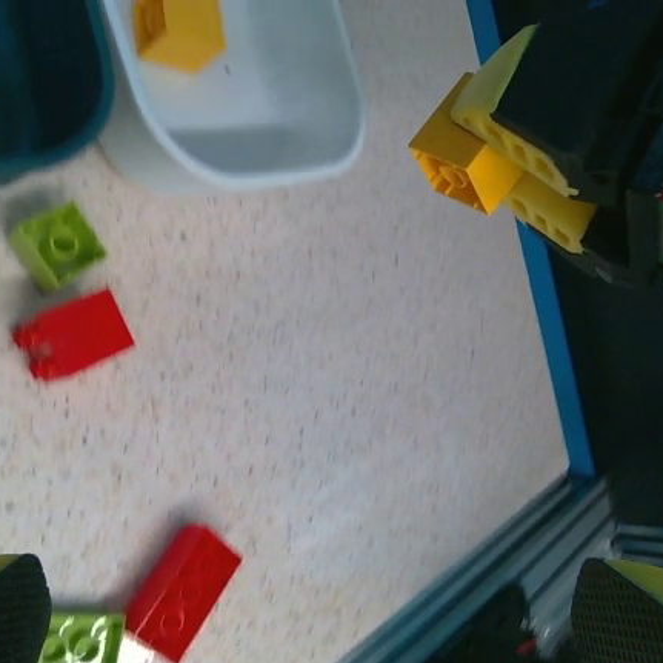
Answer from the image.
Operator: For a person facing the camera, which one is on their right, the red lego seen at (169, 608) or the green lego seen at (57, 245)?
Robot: The green lego.
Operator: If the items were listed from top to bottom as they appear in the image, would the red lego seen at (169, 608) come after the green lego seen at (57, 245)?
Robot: Yes.
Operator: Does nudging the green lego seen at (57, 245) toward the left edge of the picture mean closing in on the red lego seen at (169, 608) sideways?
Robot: No.
